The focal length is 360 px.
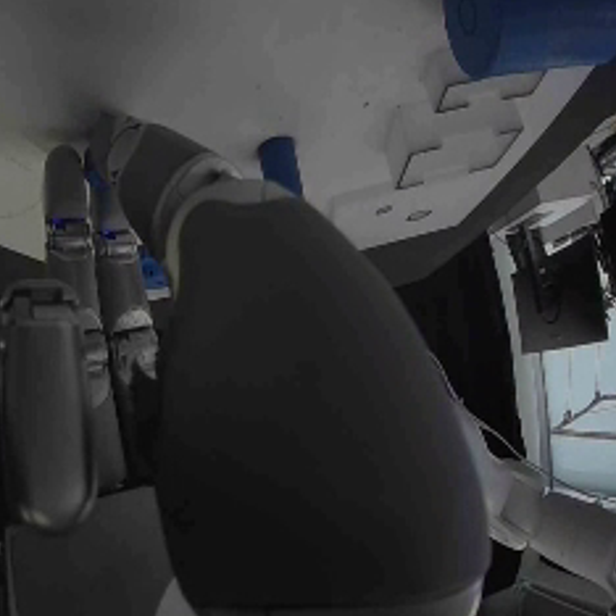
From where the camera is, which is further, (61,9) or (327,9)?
(327,9)

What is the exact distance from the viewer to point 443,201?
302 mm

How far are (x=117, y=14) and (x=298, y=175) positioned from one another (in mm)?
88

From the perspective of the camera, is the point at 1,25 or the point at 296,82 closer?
the point at 1,25

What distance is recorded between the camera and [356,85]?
0.462ft

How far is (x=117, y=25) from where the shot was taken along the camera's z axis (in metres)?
0.067

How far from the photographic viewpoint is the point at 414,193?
0.256 meters

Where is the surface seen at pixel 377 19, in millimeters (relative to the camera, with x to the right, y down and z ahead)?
(29, -78, 110)

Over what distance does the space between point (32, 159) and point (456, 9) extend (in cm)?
16.6

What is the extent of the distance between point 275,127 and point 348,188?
113 millimetres

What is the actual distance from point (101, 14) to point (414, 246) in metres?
0.451

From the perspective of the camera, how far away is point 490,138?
0.174 m

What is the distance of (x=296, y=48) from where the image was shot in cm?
9.7

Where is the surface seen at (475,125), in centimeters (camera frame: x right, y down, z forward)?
(8.6, -6.8, 16.3)

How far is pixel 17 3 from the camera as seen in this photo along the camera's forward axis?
47 millimetres

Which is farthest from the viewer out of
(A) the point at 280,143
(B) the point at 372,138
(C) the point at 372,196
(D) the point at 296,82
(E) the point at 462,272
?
(E) the point at 462,272

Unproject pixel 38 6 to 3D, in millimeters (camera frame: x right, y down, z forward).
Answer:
(-56, -56, 51)

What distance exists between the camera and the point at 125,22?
0.067 metres

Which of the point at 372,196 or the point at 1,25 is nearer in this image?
the point at 1,25

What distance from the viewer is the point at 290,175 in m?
0.139

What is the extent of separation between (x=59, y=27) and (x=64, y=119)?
0.113 feet

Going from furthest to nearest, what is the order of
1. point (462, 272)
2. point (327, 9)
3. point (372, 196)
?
point (462, 272)
point (372, 196)
point (327, 9)

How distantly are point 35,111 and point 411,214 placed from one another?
0.284 meters
